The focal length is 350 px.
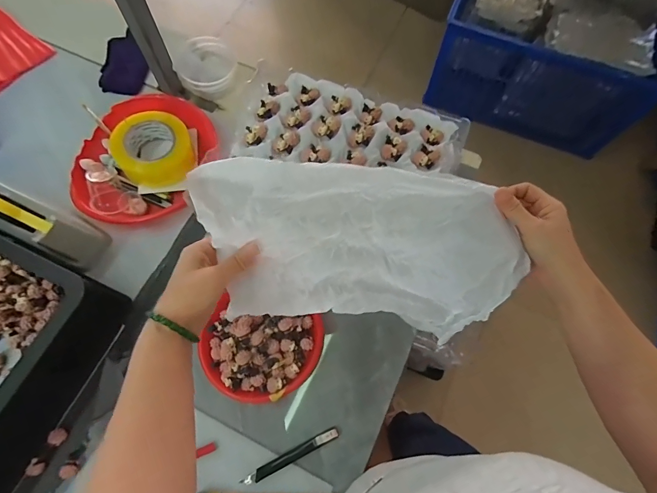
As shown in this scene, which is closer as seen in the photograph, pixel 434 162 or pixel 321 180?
pixel 321 180

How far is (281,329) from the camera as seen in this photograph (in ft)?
1.67

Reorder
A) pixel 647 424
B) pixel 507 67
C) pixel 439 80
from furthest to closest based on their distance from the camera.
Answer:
pixel 439 80, pixel 507 67, pixel 647 424

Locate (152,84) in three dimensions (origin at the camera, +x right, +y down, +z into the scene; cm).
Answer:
(-35.0, -32.4, 70.8)

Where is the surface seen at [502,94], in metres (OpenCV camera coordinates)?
(0.768, -0.668, 1.484)

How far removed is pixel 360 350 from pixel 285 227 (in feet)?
0.89

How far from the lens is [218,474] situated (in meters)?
0.48

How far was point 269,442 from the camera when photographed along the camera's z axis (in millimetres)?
497

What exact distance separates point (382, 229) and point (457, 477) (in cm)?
23.2

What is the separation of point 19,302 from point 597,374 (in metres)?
0.75

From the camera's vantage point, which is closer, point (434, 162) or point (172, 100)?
point (434, 162)

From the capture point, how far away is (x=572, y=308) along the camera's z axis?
34.1cm

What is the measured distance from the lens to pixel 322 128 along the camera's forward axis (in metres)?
0.51

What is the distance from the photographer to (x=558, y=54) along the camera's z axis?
1.22m

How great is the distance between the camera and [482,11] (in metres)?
1.48

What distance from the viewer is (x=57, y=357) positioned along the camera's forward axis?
592 millimetres

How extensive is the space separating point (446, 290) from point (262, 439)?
335 millimetres

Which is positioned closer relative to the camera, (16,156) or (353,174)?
(353,174)

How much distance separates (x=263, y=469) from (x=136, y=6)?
703mm

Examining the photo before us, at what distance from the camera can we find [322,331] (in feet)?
1.75

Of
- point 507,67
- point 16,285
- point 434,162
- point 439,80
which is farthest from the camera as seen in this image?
point 439,80

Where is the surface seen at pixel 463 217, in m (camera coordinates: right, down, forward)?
(0.148, -0.032, 0.372)

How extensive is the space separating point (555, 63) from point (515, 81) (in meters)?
0.17
